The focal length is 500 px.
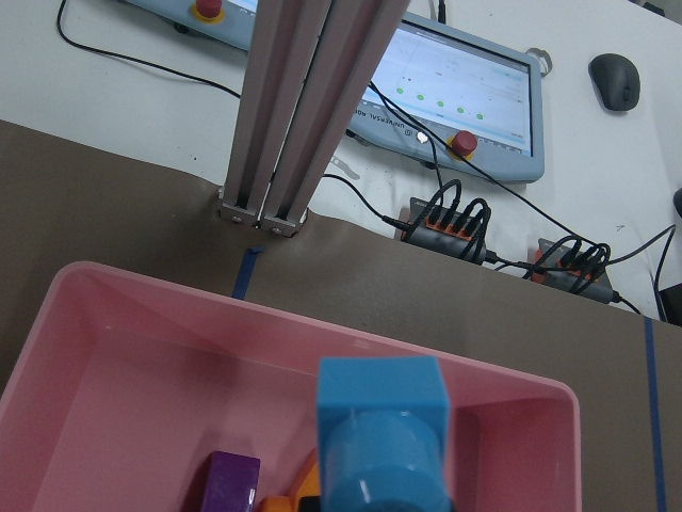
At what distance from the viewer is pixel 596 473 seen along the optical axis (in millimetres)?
424

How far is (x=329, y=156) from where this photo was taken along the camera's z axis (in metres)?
0.313

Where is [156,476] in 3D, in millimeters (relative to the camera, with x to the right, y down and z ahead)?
(-122, 143, 325)

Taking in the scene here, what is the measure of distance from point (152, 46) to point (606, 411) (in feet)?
2.025

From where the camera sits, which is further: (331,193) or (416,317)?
(331,193)

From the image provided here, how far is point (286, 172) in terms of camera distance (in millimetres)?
336

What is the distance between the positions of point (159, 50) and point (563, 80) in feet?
1.961

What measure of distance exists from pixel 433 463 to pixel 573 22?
0.939 meters

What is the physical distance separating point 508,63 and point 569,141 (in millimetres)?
146

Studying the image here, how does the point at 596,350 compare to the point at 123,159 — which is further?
the point at 596,350

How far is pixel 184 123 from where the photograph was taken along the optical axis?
1.817ft

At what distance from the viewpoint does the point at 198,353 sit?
0.361 meters

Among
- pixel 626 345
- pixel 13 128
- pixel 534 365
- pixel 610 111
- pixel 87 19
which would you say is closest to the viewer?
pixel 13 128

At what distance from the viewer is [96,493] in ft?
1.023

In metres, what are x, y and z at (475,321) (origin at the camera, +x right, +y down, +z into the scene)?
(0.120, 0.056, 0.444)

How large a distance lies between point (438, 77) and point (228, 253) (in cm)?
41.2

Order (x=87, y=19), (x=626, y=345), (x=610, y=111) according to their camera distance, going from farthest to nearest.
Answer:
(x=610, y=111), (x=87, y=19), (x=626, y=345)

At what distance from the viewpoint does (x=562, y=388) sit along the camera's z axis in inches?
12.73

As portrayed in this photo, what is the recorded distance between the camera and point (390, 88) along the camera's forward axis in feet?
2.044

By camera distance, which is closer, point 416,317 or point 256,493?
point 256,493

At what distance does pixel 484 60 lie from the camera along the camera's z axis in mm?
694

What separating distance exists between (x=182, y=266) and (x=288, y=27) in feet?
0.699

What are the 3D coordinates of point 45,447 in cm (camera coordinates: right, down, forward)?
(-17.8, 11.3, 29.6)
